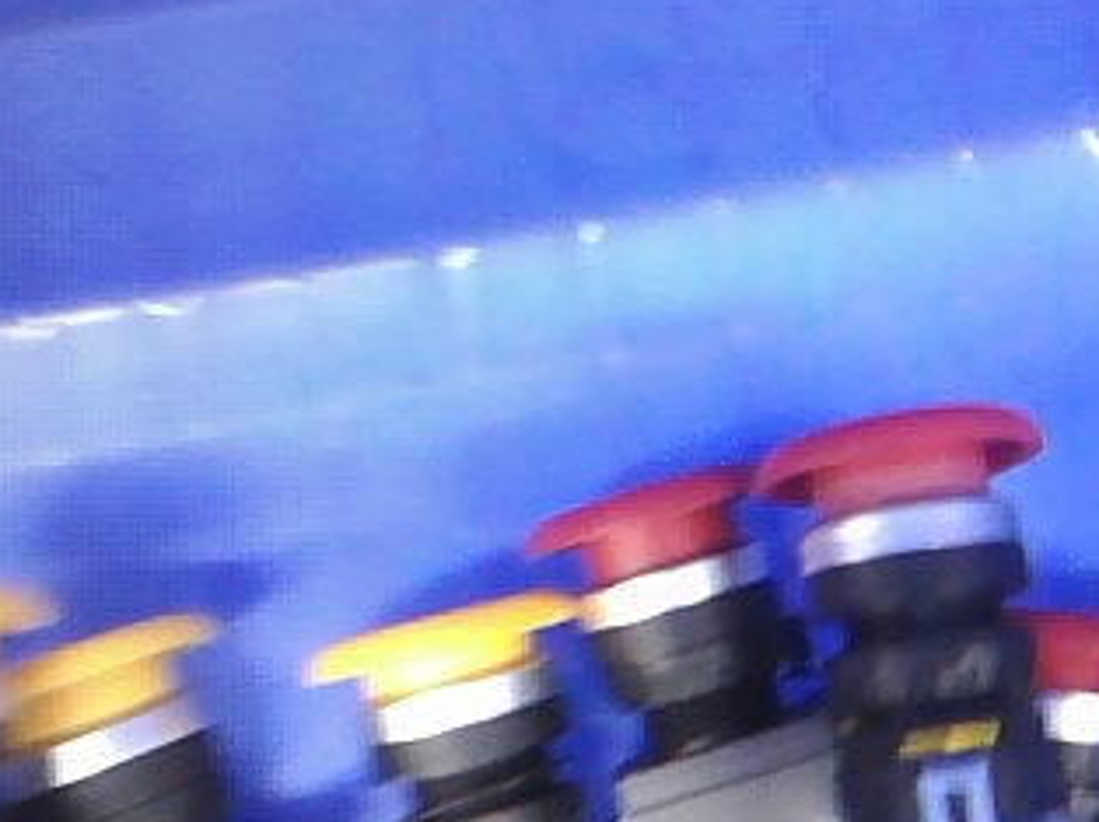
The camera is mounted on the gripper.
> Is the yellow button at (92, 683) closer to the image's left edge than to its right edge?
yes
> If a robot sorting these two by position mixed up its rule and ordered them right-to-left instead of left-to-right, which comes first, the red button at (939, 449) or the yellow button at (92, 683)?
the red button
